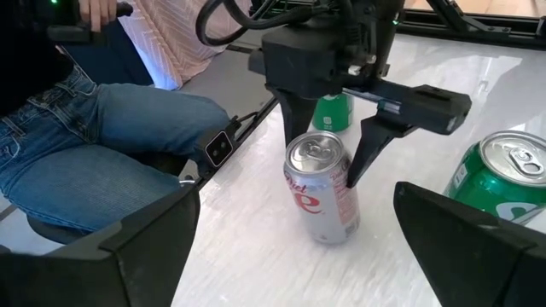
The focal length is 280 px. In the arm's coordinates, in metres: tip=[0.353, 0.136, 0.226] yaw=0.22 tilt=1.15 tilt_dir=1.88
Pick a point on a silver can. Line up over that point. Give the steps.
Silver can: pixel (323, 195)
Where the gripper would land: below the image
Gap right in the image ~ 0.014 m
Gap up in the image ~ 0.083 m
Image right, in the arm's axes = (cos(yaw), sin(yaw)) = (cos(0.22), sin(0.22)) = (0.976, 0.218)
Image up, in the arm's axes = (-sin(yaw), cos(yaw)) = (-0.218, 0.976)
Move = gap right * image right + gap up * image up = 0.014 * (0.976, 0.218) + 0.083 * (-0.218, 0.976) = (-0.004, 0.084) m
New position = tip + move = (0.353, 0.136) + (-0.004, 0.084) = (0.349, 0.220) m
Distance to move = sqrt((-0.004)**2 + 0.084**2) = 0.084 m
Lined up already (within 0.02 m)? 0.084 >= 0.02, so no
